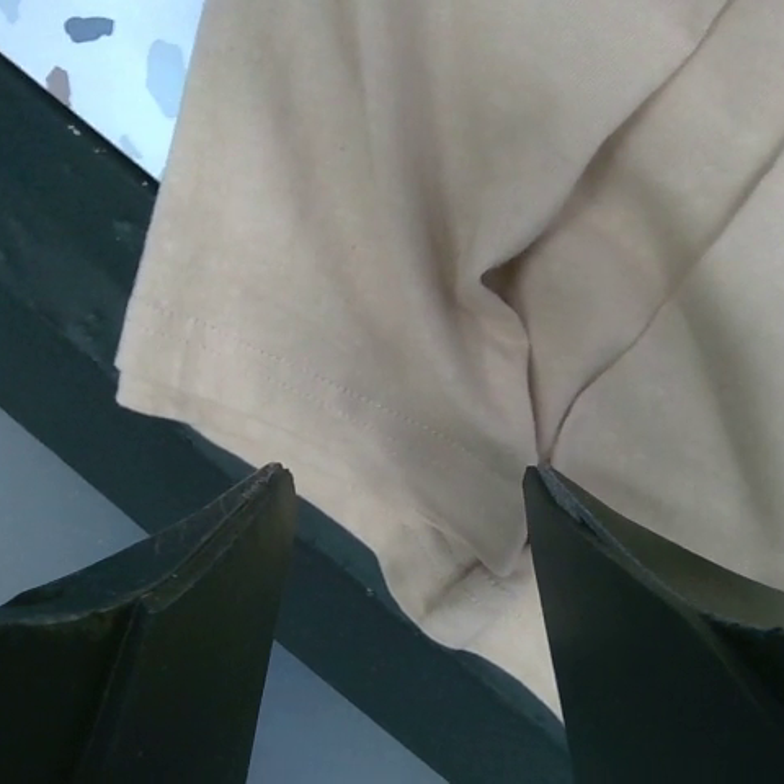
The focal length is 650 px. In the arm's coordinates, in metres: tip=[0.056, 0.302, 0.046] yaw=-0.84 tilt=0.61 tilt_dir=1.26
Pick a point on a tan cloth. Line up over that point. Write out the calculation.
Tan cloth: pixel (467, 240)
Spot straight below the gripper: (445, 430)
Error right in the picture ≈ 0.005 m
Error up in the picture ≈ 0.051 m
Picture right, in the arm's axes = (cos(yaw), sin(yaw)) = (cos(-0.84), sin(-0.84)) = (0.667, -0.745)
Picture up, in the arm's axes = (-sin(yaw), cos(yaw)) = (0.745, 0.667)
Move = error right × picture right + error up × picture up = 0.005 × (0.667, -0.745) + 0.051 × (0.745, 0.667) = (0.041, 0.030) m
New position = tip + move = (0.056, 0.302) + (0.041, 0.030) = (0.097, 0.332) m
Distance to move = √(0.041² + 0.030²) = 0.051 m
Already lined up (within 0.02 m)? 0.051 ≥ 0.02, so no
